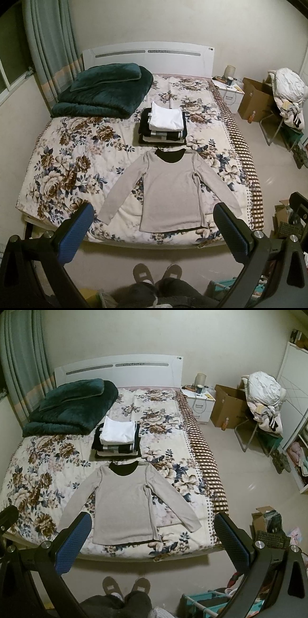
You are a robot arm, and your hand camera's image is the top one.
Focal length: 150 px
Query: The folded dark green blanket @ (104, 92) or the point at (145, 261), which one's closer?
Options: the folded dark green blanket @ (104, 92) | the point at (145, 261)
Result: the point at (145, 261)
Query: Let me check the distance from the nightstand @ (230, 92) to the floral bed @ (69, 165).
Options: 1.962m | 1.146m
Result: 1.962m
Query: What's the depth to the nightstand @ (230, 92)?
Options: 1.614m | 7.790m | 3.546m
Result: 1.614m
Query: Camera distance of the floral bed @ (69, 165)?
Options: 0.826m | 0.438m | 1.558m | 2.938m
Result: 0.826m
Query: Distance, the point at (82, 161) to the folded dark green blanket @ (104, 92)?
Options: 0.885m | 0.608m
Result: 0.608m
